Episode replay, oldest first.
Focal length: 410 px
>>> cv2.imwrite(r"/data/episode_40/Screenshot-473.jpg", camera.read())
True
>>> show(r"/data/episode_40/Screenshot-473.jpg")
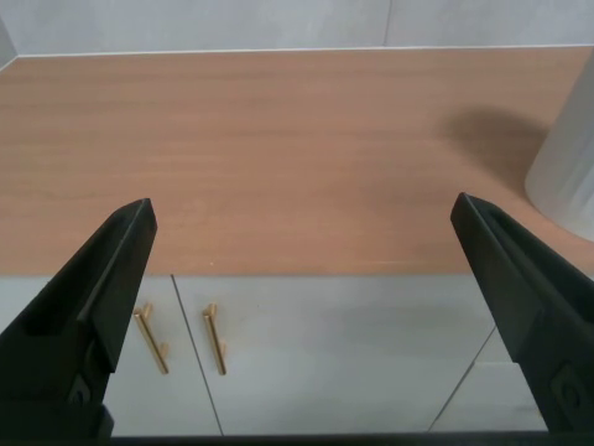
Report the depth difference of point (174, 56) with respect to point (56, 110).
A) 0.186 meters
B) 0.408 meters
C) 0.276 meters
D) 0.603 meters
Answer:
A) 0.186 meters
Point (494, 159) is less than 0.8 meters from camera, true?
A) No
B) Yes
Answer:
B) Yes
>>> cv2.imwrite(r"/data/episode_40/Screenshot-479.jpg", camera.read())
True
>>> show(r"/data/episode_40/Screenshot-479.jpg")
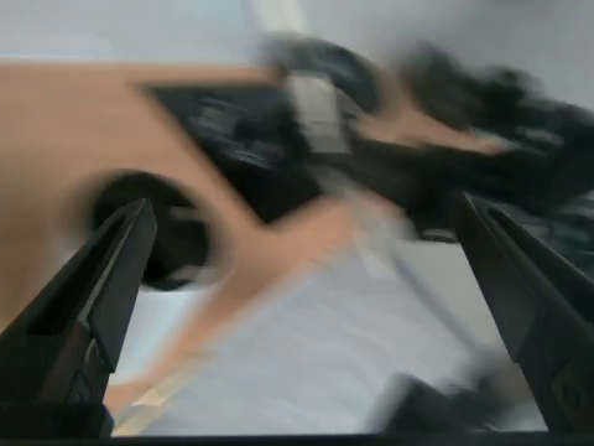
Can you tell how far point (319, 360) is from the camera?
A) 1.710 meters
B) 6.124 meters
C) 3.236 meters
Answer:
A) 1.710 meters
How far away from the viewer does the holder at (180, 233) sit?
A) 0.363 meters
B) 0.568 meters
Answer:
A) 0.363 meters
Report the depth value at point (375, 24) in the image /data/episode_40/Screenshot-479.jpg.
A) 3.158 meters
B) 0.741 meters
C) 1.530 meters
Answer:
C) 1.530 meters
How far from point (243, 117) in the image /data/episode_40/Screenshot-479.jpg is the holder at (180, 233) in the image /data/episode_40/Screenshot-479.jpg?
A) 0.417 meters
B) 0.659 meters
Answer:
B) 0.659 meters
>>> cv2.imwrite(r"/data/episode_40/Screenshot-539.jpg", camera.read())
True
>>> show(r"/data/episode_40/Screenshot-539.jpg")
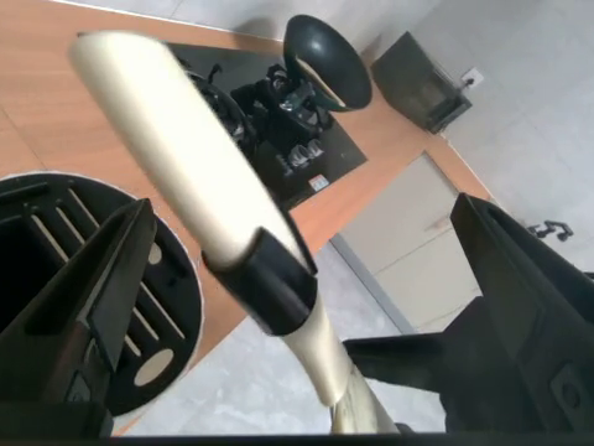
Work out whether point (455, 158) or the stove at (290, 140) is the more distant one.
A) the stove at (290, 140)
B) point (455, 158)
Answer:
B) point (455, 158)
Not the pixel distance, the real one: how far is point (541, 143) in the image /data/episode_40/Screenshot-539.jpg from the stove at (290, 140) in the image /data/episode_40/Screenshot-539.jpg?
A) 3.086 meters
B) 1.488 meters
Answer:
B) 1.488 meters
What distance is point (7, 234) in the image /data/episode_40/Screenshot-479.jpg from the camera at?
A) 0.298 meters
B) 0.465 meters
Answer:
B) 0.465 meters
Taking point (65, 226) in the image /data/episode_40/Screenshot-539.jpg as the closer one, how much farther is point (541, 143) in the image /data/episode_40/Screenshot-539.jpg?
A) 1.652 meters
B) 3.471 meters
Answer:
A) 1.652 meters
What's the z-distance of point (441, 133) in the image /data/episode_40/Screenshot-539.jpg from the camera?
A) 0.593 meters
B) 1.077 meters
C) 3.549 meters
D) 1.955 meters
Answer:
D) 1.955 meters
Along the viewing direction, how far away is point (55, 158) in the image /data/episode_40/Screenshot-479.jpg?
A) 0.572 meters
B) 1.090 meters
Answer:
A) 0.572 meters
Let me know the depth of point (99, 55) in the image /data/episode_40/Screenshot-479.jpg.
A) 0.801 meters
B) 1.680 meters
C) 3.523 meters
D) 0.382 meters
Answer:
A) 0.801 meters
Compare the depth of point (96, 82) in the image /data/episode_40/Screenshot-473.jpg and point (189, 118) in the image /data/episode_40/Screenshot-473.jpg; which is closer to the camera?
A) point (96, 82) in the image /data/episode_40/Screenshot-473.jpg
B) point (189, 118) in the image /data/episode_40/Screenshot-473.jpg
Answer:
B) point (189, 118) in the image /data/episode_40/Screenshot-473.jpg
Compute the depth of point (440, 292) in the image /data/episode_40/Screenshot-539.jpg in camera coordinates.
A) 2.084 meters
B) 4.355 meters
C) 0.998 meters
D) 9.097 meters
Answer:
A) 2.084 meters
